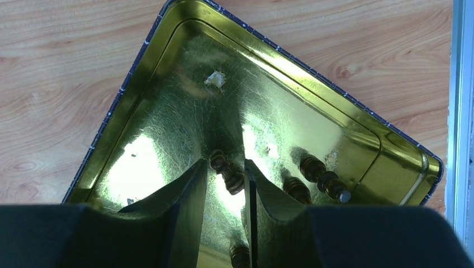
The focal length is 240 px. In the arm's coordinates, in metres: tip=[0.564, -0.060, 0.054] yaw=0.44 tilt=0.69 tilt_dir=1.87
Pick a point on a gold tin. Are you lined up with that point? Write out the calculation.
Gold tin: pixel (219, 92)
Spot straight below the gripper: (223, 157)
Gap right in the picture ≈ -0.002 m
Gap up in the picture ≈ 0.044 m
Picture right, in the arm's axes = (cos(yaw), sin(yaw)) = (cos(0.44), sin(0.44)) = (0.905, 0.426)
Picture up, in the arm's axes = (-sin(yaw), cos(yaw)) = (-0.426, 0.905)
Move = gap right * picture right + gap up * picture up = -0.002 * (0.905, 0.426) + 0.044 * (-0.426, 0.905) = (-0.021, 0.039) m
Goal = tip + move = (0.564, -0.060) + (-0.021, 0.039) = (0.543, -0.021) m
Length of the move = sqrt((-0.021)^2 + 0.039^2) = 0.044 m
Lined up (within 0.02 m)? 0.044 >= 0.02, so no
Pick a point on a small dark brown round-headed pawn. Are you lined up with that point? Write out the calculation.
Small dark brown round-headed pawn: pixel (295, 188)
Spot straight below the gripper: (223, 157)
Gap right in the picture ≈ 0.052 m
Gap up in the picture ≈ -0.024 m
Picture right, in the arm's axes = (cos(yaw), sin(yaw)) = (cos(0.44), sin(0.44)) = (0.905, 0.426)
Picture up, in the arm's axes = (-sin(yaw), cos(yaw)) = (-0.426, 0.905)
Move = gap right * picture right + gap up * picture up = 0.052 * (0.905, 0.426) + (-0.024) * (-0.426, 0.905) = (0.057, 0.000) m
Goal = tip + move = (0.564, -0.060) + (0.057, 0.000) = (0.621, -0.060) m
Length of the move = sqrt(0.057^2 + 0.000^2) = 0.057 m
Lined up (within 0.02 m)? 0.057 >= 0.02, so no
